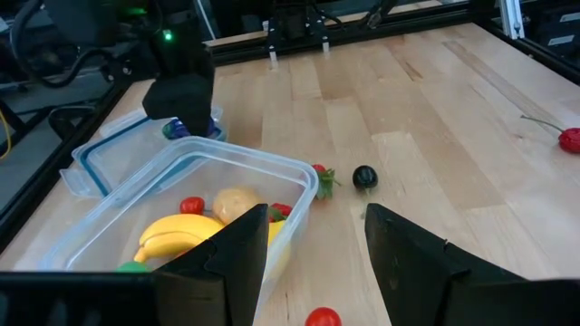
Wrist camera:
<question>To pan the camera from the banana at x=179, y=231 toward the strawberry at x=327, y=180, which way should it not turn, left or right?</question>
<answer>left</answer>
<question>If the camera were level and pointing due south, would the tupperware at x=202, y=166 be toward the west or east?</question>
<answer>east</answer>
<question>Setting something down next to the strawberry at x=327, y=180 but not between the tupperware at x=202, y=166 and the strawberry at x=327, y=180, which side of the strawberry at x=327, y=180 should it go, right or left?</question>
<answer>right</answer>
<question>If the photo were rotated 90 degrees clockwise, which would be further right: the strawberry at x=327, y=180 or the banana at x=179, y=231?</question>
<answer>the strawberry</answer>
<question>If the gripper visits the banana at x=179, y=231 and then comes home, is the homeward part of the trip rightward as seen from the wrist camera?</question>
<answer>yes</answer>
